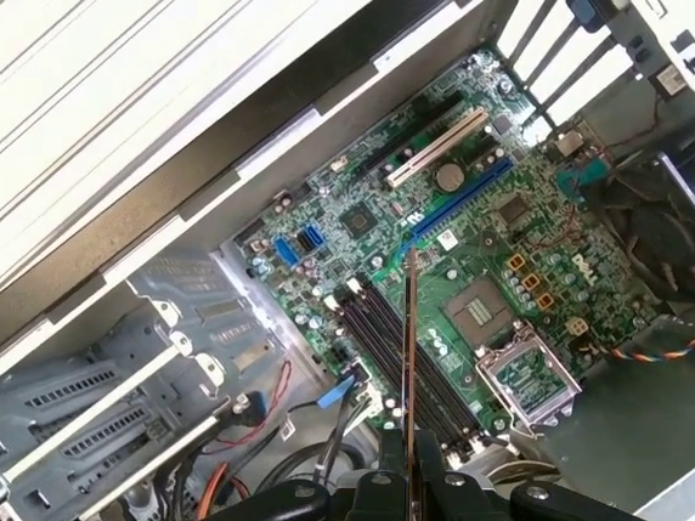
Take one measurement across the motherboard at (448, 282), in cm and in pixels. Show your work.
Real span ≈ 24.3 cm
Edge pixels: (336, 372), (601, 161)
Apparent span = √((601 − 336)² + (372 − 161)²) = 339 px
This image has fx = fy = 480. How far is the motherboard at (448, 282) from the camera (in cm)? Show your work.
Depth = focal length × real span ÷ apparent span = 480 × 24.3 ÷ 339 = 34.4 cm
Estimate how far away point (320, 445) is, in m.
0.360
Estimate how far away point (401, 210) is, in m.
0.361
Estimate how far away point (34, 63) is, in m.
0.361
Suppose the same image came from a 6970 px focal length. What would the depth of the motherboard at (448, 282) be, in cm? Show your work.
Depth = focal length × real span ÷ apparent span = 6970 × 24.3 ÷ 339 = 499.6 cm
